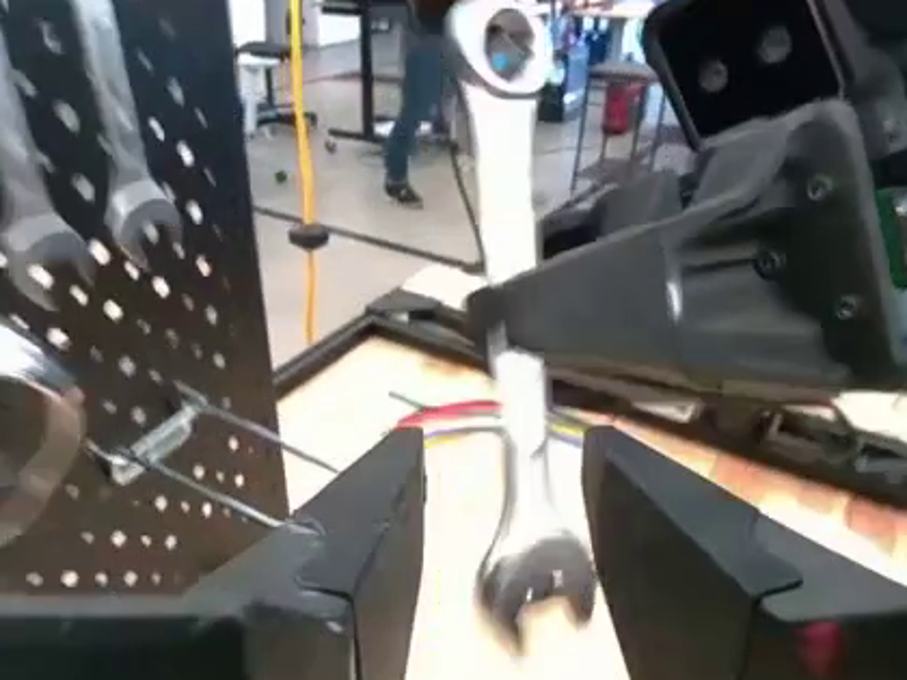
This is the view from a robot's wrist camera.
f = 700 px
Q1. What translation, sideways and vertical only, points the jaws at the silver wrench at (538,566), in centimetres? Reply in plain English.
A1. Needs 0.8 centimetres to the right and 3.1 centimetres down to point at the silver wrench at (538,566).

Q2. By how much should the gripper move forward to bring its tips level with the silver wrench at (538,566), in centimetres? Tell me briefly.
A2. 1.5 centimetres or so.

